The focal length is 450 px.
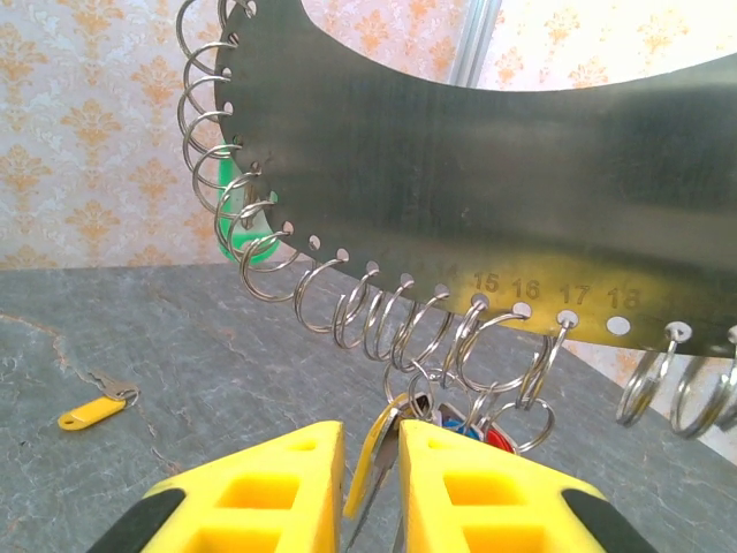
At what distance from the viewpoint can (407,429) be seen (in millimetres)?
85

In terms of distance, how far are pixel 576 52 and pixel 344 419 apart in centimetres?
58.2

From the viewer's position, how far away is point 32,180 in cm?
52.9

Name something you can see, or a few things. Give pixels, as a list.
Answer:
- keyring [481, 302]

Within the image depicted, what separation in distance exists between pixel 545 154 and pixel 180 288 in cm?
53.2

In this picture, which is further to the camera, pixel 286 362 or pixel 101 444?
pixel 286 362

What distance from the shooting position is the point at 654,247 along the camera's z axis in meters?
0.09

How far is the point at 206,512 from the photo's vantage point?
0.194 ft

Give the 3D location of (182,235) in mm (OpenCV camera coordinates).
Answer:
(-278, -54, 654)

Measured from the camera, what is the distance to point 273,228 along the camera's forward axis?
0.13m

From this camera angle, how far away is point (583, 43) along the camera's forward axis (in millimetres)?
617

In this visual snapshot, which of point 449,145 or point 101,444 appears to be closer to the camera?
point 449,145

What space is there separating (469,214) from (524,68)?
0.70 metres

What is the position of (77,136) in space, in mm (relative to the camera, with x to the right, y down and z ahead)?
(-353, -163, 533)

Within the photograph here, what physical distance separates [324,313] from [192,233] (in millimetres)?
249

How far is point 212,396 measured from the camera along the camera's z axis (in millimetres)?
393

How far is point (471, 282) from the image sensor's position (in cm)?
10.5

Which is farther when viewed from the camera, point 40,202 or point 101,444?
point 40,202
